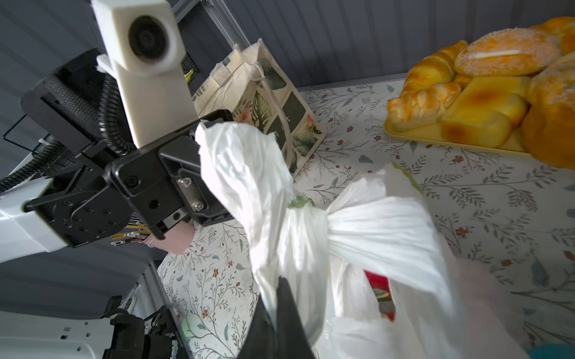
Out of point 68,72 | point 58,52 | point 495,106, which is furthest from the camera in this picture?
point 58,52

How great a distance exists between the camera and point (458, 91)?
12.97 inches

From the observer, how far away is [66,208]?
0.19 metres

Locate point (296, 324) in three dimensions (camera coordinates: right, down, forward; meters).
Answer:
(0.006, 0.045, 0.065)

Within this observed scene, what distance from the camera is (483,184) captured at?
0.29m

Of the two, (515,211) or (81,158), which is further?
(515,211)

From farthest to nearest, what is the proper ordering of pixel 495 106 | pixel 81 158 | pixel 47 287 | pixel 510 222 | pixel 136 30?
pixel 47 287 > pixel 495 106 > pixel 510 222 > pixel 81 158 > pixel 136 30

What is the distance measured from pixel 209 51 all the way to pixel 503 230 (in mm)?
785

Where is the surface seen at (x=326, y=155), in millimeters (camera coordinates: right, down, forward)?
(116, -43, 480)

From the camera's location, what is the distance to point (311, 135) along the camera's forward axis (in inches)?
19.75

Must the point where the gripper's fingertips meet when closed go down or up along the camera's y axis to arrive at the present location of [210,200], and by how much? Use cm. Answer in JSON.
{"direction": "up", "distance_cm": 3.3}

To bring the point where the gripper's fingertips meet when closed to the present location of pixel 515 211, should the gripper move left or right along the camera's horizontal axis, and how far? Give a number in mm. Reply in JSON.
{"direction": "right", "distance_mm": 302}

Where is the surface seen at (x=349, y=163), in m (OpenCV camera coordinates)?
(0.154, -0.023, 0.431)

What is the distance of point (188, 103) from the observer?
156 mm

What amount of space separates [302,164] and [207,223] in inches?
14.65

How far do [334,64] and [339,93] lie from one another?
92mm

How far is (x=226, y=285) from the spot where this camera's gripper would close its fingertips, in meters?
0.41

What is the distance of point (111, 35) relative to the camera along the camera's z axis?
3.85 inches

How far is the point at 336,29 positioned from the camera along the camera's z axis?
51.0cm

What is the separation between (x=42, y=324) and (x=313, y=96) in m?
0.72

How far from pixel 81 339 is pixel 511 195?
0.64 metres

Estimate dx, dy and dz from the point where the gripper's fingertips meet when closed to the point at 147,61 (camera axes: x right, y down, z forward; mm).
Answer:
(-70, -109, 16)

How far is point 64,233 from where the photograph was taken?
0.662 feet

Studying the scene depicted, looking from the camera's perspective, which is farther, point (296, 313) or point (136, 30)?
point (136, 30)

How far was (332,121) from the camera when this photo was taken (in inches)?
20.83

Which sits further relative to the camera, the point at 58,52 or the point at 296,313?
the point at 58,52

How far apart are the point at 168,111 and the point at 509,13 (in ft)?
1.79
